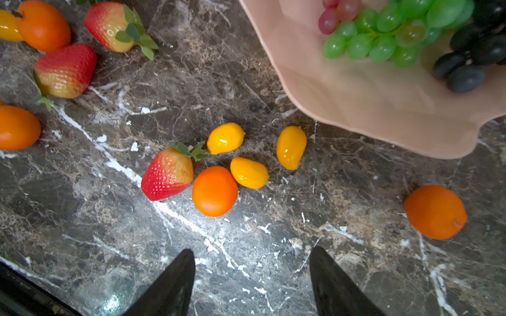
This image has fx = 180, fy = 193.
Input: If the cluster strawberry at x=168, y=175 rolls and bumps the lone tangerine at x=435, y=212, does the lone tangerine at x=435, y=212 get pushed right or left as the camera sees it?
Output: right
Input: Would sliding the cluster strawberry at x=168, y=175 rightward in the image start closing the horizontal gap to the lone tangerine at x=435, y=212?
Output: yes
